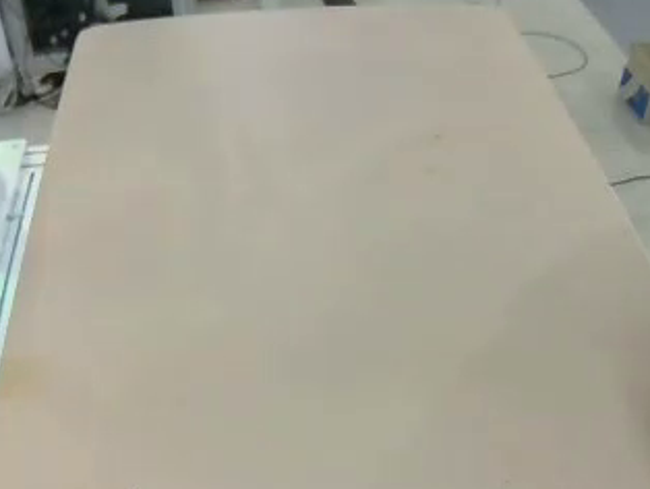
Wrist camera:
Now determine: the spot at (582, 81) or the spot at (501, 481), which is farther from the camera?
the spot at (582, 81)
the spot at (576, 139) further than 560 millimeters from cam
yes
Find the depth of the spot at (92, 440).
540 millimeters
Answer this for the image: the spot at (104, 32) closer to the camera than the spot at (234, 291)?
no
How far does the camera sit from the spot at (369, 427)?
553 millimeters
